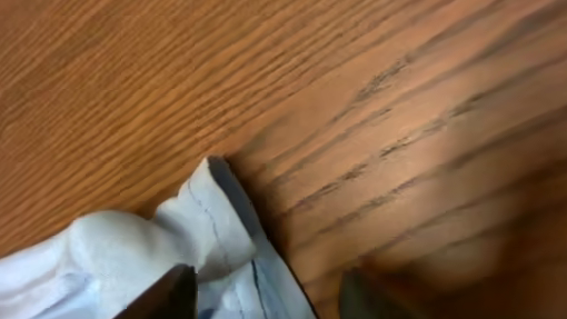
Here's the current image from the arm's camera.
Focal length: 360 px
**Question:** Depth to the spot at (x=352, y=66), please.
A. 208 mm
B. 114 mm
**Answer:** B

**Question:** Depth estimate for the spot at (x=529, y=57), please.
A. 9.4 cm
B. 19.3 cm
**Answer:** A

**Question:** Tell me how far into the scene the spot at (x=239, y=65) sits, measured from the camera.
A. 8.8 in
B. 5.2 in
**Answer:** B

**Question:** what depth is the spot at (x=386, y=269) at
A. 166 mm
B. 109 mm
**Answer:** B

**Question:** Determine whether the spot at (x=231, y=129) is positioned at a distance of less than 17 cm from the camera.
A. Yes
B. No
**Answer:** A

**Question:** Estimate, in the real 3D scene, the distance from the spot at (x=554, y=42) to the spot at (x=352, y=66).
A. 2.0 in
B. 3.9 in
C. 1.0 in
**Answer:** A

